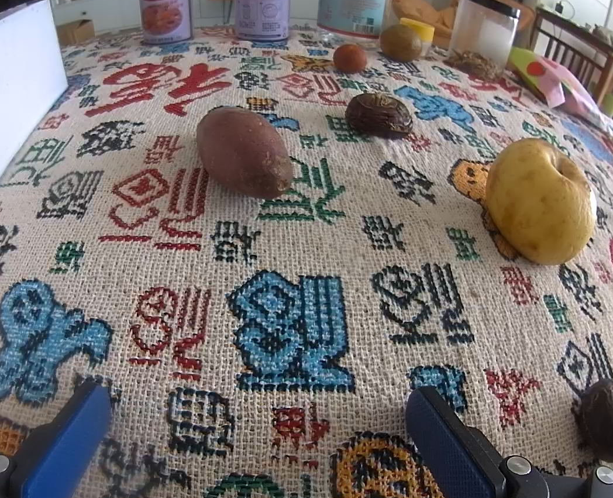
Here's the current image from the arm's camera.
Measured from the camera, the green-brown round fruit near [400, 40] is 13.8in away.
Measured from the camera, the brown sweet potato near [242, 153] is 5.9in away.
Measured from the camera, the plastic canister near [485, 28] is 14.3in away.
Measured from the camera, the small orange-brown fruit near [350, 57] is 11.9in away.
Measured from the camera, the dark wrinkled fruit near [378, 116] is 8.6in away.
Measured from the camera, the spot at pixel [203, 487] is 3.4in away.
The distance from the camera to the yellow pear-like fruit near [540, 202] is 5.8in.
The picture puts the patterned tablecloth near [292, 272] at a depth of 5.7in.
